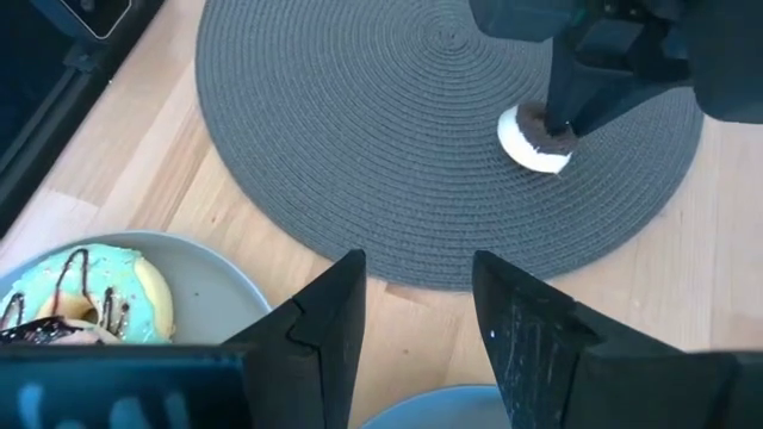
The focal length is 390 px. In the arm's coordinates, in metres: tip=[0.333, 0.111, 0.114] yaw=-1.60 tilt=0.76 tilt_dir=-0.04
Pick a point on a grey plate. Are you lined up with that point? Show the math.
Grey plate: at (218, 299)
Going straight down, the gripper lands at: (396, 329)
Error right in the picture: about -0.100 m
Error up in the picture: about 0.014 m
Picture right, in the arm's axes = (cos(yaw), sin(yaw)) = (cos(-1.60), sin(-1.60)) = (-0.029, -1.000)
Picture up, in the arm's axes = (-sin(yaw), cos(yaw)) = (1.000, -0.029)
Move = error right * picture right + error up * picture up = -0.100 * (-0.029, -1.000) + 0.014 * (1.000, -0.029) = (0.017, 0.100) m
Target = tip + move = (0.333, 0.111) + (0.017, 0.100) = (0.350, 0.211) m
Length of the move = sqrt(0.017^2 + 0.100^2) = 0.101 m
Lined up (within 0.02 m)? 0.101 >= 0.02, so no
